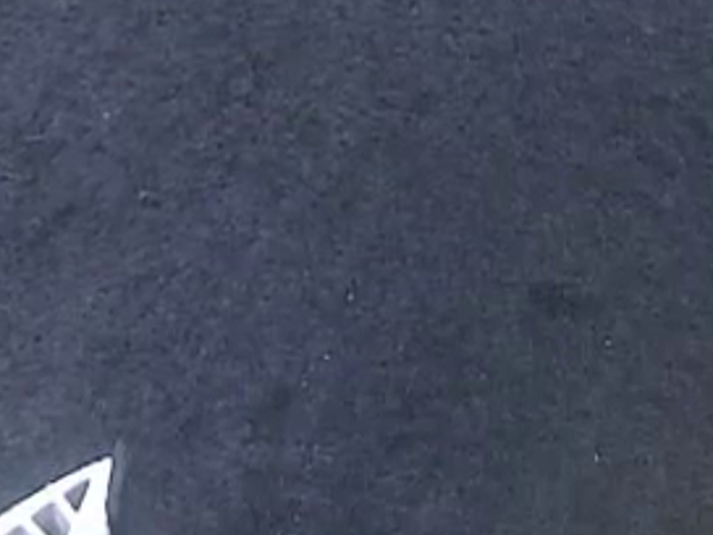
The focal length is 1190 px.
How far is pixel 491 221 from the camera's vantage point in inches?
9.34

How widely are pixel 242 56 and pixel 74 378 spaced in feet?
0.257

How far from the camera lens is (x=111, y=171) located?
0.732 feet

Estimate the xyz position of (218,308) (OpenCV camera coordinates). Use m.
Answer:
(-0.025, 0.007, 0.215)

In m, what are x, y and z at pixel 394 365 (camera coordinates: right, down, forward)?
(0.007, 0.018, 0.217)

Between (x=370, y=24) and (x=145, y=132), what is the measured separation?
0.056 meters

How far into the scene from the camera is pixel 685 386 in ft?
0.750

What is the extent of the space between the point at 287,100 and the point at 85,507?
131mm

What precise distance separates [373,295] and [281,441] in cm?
3.5

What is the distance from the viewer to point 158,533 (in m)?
0.193

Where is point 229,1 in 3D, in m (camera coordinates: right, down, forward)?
(-0.026, -0.055, 0.249)

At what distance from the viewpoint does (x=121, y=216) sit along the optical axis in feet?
0.720

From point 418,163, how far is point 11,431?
0.096 m

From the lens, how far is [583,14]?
0.270m

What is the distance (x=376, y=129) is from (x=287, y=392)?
0.201ft

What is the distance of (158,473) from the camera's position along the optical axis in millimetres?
198

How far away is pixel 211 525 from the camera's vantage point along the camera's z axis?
0.196 metres

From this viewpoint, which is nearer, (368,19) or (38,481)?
(38,481)

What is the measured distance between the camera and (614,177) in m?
0.249
